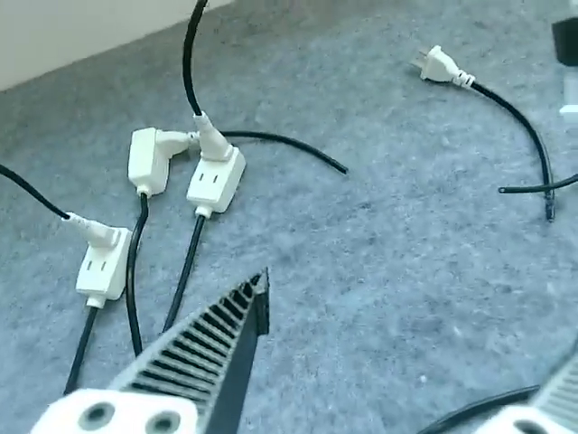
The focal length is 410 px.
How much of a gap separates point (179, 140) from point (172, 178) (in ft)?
0.102

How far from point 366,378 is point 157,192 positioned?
0.656ft

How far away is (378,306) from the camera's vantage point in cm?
23.8

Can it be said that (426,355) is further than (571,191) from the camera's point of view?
No

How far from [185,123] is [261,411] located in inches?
9.08

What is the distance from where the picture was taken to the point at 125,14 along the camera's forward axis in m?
0.407

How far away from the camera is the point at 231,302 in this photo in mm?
108

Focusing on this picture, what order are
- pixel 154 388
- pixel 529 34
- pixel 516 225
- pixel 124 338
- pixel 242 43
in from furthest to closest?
pixel 242 43
pixel 529 34
pixel 124 338
pixel 516 225
pixel 154 388

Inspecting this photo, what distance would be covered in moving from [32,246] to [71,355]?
0.102 meters

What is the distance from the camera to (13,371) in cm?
27.2

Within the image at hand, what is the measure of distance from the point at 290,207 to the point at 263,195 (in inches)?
0.92

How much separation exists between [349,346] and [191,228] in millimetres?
137

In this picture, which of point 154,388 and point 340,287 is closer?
point 154,388

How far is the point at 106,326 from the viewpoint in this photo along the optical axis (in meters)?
0.272

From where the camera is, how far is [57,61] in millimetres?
429

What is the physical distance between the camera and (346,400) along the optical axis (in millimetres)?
219

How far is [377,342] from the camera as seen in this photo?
229mm

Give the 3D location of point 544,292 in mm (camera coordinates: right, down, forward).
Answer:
(138, 40, 221)

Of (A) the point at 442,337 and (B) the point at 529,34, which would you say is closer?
(A) the point at 442,337

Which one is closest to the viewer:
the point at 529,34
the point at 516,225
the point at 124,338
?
the point at 516,225

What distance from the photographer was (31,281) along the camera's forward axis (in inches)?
11.89

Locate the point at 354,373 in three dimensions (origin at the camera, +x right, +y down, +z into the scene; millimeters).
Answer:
(36, 85, 224)

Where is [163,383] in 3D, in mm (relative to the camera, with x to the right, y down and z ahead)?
(-25, 34, 83)
